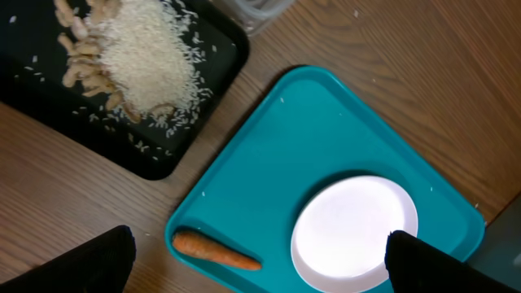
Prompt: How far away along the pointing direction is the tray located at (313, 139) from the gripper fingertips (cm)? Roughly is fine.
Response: approximately 24 cm

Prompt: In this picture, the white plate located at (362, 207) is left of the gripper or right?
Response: right

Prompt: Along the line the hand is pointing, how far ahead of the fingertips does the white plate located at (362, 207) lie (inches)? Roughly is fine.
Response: approximately 9 in

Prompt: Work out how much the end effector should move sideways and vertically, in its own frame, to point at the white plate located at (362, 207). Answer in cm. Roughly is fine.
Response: right by 14 cm; down by 17 cm

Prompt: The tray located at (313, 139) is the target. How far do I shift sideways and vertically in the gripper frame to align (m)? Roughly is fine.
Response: right by 0.07 m; down by 0.07 m

